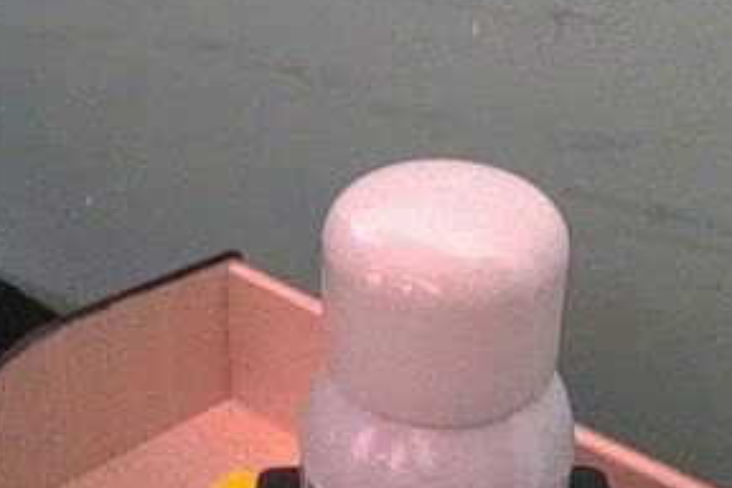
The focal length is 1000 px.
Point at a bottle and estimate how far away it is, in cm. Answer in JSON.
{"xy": [438, 415], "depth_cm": 13.1}
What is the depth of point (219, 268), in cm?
33.5
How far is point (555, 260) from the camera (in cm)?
12.9
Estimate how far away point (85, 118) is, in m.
0.517
